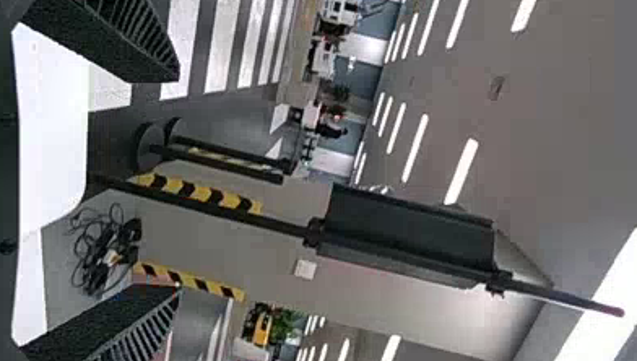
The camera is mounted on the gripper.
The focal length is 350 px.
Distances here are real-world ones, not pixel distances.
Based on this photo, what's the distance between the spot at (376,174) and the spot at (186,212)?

The distance is about 7.43 meters.

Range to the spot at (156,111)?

2.23 meters from the camera.

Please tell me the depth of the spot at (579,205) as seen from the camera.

Estimated at 2.17 meters.

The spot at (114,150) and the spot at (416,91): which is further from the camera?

The spot at (416,91), by depth.

